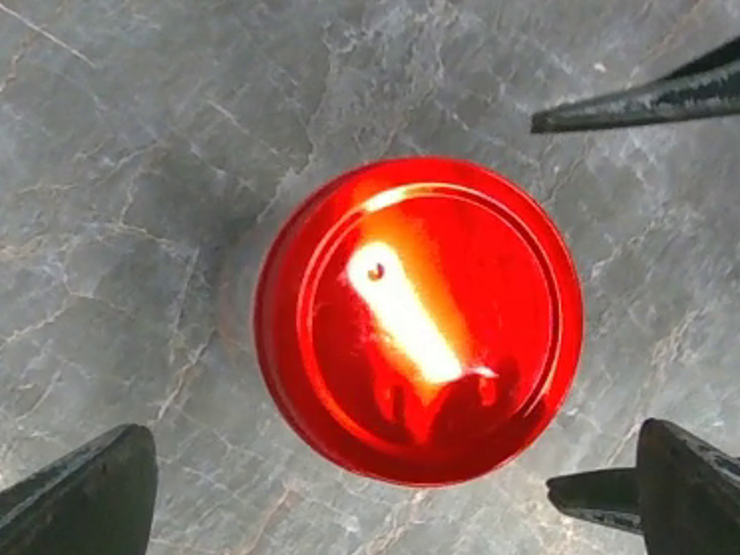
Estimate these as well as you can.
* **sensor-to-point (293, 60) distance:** 27.8 cm
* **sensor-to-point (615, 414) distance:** 30.5 cm
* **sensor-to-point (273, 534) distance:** 27.5 cm
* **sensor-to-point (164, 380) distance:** 26.7 cm
